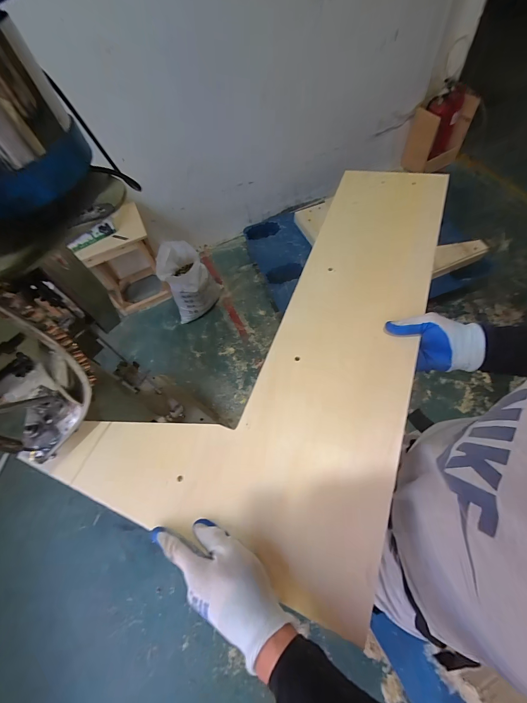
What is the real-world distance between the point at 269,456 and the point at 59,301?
883 mm

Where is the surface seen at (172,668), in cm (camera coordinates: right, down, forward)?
(-34.3, 119.7, 109.3)

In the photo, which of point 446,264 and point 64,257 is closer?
point 64,257

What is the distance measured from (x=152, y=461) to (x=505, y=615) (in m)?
0.404

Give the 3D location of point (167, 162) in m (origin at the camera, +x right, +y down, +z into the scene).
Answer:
(-0.500, -0.979, 1.503)

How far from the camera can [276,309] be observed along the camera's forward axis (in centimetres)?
174.2

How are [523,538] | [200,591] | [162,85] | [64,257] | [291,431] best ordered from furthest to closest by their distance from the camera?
[162,85], [64,257], [291,431], [200,591], [523,538]

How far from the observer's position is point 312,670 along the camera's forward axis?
0.269m

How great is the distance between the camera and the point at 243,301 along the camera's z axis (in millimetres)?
1823

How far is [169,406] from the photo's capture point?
134.1 cm

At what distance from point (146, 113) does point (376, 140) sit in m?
1.483

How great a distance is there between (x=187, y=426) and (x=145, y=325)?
1.540m

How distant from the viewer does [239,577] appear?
30.4 cm

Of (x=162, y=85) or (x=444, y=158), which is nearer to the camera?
(x=162, y=85)

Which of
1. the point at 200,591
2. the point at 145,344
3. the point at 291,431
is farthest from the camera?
the point at 145,344

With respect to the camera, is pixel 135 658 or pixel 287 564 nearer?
pixel 287 564

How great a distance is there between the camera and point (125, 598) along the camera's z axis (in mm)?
1182

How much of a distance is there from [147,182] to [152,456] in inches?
65.74

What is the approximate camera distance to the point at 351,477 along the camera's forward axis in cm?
38.2

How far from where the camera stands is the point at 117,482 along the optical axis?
0.421 meters

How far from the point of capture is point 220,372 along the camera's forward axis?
5.271 ft

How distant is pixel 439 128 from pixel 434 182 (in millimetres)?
1866

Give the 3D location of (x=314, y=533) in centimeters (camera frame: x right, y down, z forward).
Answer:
(6.3, 22.5, 35.7)
